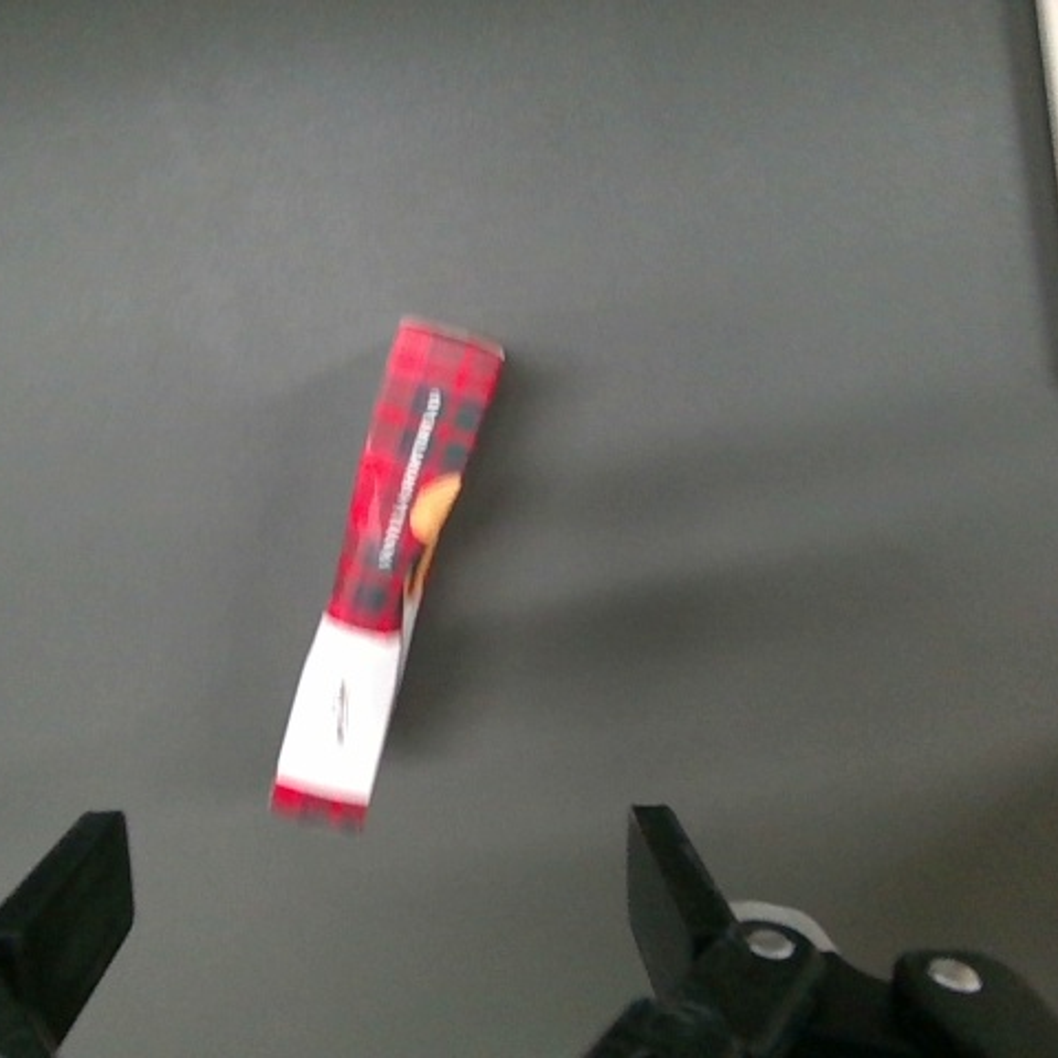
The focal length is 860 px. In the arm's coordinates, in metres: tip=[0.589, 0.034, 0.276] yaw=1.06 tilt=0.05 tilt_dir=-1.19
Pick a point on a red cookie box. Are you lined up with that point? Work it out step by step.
Red cookie box: pixel (397, 563)
Going straight down, the gripper lands at: (418, 573)
Error right in the image: about -0.008 m
Error up in the image: about 0.006 m
Image right, in the arm's axes = (cos(yaw), sin(yaw)) = (cos(1.06), sin(1.06)) = (0.489, 0.872)
Image up, in the arm's axes = (-sin(yaw), cos(yaw)) = (-0.872, 0.489)
Move = error right * image right + error up * image up = -0.008 * (0.489, 0.872) + 0.006 * (-0.872, 0.489) = (-0.009, -0.004) m
New position = tip + move = (0.589, 0.034) + (-0.009, -0.004) = (0.580, 0.030) m
Length of the move = sqrt((-0.009)^2 + (-0.004)^2) = 0.010 m
Lined up (within 0.02 m)? 0.010 < 0.02, so yes
